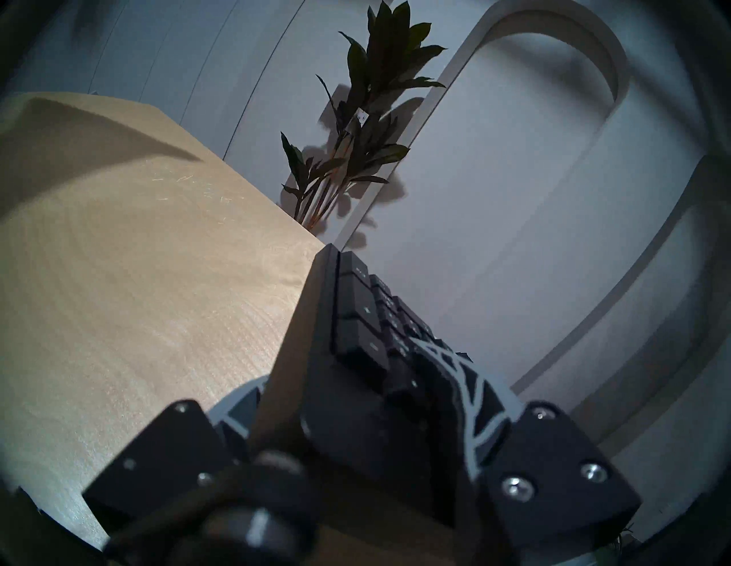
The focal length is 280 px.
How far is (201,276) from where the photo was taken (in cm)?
24.6

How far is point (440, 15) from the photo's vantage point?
1184 mm

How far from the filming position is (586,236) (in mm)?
1159

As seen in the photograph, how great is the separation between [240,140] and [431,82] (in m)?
1.54

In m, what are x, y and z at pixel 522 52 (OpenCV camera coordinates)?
(0.861, -1.236, 1.228)

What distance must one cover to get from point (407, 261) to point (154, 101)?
2144 mm

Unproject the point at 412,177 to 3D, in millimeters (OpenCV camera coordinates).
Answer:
(301, -620, 1602)

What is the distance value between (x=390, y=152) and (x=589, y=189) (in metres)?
0.96

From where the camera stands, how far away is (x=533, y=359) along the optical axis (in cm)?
136.3

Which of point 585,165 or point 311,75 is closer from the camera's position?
point 585,165

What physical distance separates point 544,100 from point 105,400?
186.7cm

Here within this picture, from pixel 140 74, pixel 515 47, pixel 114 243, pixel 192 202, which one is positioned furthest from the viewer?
pixel 140 74

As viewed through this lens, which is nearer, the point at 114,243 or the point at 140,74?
the point at 114,243

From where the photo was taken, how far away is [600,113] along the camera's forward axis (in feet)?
3.75

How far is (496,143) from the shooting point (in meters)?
1.39

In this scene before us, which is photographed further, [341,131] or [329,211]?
[329,211]

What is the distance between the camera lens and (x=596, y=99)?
1135mm

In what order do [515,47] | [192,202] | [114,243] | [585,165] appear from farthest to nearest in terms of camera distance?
[515,47] > [585,165] > [192,202] > [114,243]

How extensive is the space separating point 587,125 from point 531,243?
711 millimetres

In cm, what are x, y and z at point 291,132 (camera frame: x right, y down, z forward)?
(-47.6, -102.9, 182.4)

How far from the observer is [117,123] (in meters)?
0.39

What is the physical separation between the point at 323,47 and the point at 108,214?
2.02 metres

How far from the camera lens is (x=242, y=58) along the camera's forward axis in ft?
5.52
